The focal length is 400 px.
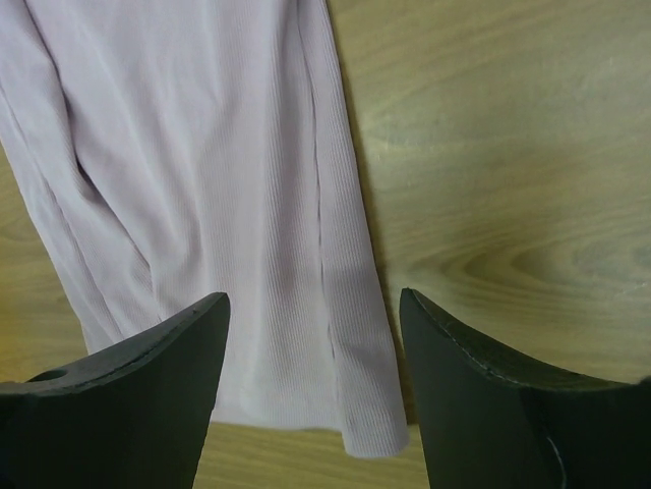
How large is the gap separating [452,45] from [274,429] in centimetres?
23.5

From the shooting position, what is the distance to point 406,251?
0.620 ft

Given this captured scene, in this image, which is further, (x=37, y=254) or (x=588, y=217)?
(x=37, y=254)

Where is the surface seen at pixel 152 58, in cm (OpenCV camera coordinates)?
(-10.5, -11.2, 23.7)

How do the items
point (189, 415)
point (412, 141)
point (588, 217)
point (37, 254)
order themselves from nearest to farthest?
point (189, 415) < point (588, 217) < point (412, 141) < point (37, 254)

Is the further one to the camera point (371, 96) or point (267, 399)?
point (267, 399)

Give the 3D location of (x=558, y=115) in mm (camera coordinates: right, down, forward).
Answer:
(87, -49, 150)

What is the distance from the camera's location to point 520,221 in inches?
6.42

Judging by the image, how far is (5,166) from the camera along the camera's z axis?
34.1 centimetres

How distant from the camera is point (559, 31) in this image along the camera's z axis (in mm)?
144

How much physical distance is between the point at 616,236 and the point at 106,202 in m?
0.301

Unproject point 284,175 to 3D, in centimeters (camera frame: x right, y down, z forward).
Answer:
(-2.3, -3.8, 21.2)

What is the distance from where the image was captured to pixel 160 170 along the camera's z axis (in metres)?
0.254

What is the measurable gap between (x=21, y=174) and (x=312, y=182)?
0.277 meters

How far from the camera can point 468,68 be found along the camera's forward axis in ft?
0.526

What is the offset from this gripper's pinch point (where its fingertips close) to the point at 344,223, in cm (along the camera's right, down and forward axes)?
(1.3, -3.1, 4.6)

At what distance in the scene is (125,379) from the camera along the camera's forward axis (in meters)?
0.074

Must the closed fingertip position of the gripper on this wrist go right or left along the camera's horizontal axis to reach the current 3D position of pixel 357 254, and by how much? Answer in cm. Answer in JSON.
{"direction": "right", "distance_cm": 2.0}

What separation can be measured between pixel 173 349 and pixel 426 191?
0.126 meters

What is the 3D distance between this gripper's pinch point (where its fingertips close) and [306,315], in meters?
0.077

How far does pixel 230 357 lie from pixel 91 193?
0.160 metres

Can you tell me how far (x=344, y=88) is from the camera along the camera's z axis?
0.187m

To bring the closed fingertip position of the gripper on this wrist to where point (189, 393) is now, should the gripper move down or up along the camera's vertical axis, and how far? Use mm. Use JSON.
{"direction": "down", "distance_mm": 20}

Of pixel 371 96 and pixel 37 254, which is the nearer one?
pixel 371 96

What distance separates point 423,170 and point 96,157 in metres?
0.232

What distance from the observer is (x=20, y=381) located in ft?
1.352

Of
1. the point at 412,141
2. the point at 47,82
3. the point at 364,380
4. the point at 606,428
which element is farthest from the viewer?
the point at 47,82
